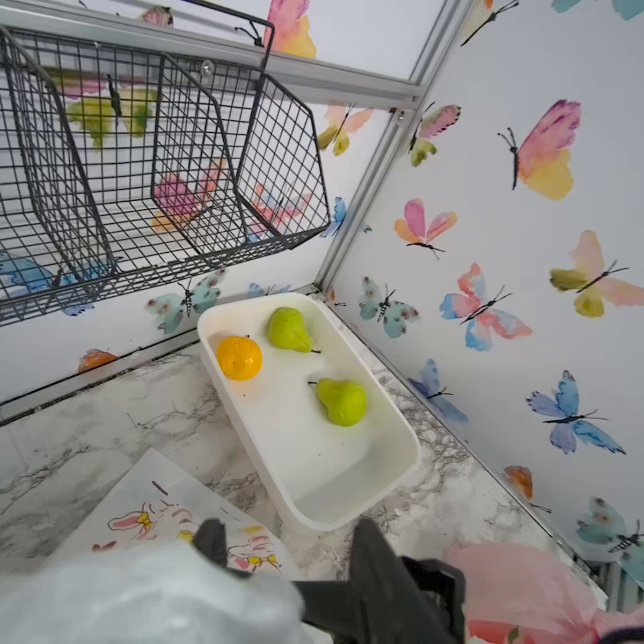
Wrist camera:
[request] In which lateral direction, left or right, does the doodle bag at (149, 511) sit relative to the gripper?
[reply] It's left for the doodle bag at (149, 511).
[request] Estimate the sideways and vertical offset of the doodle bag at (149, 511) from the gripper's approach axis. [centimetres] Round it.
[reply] Move 16 cm to the left and 29 cm down.
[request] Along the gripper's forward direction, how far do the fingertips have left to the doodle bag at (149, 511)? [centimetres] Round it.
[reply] Estimated 23 cm.
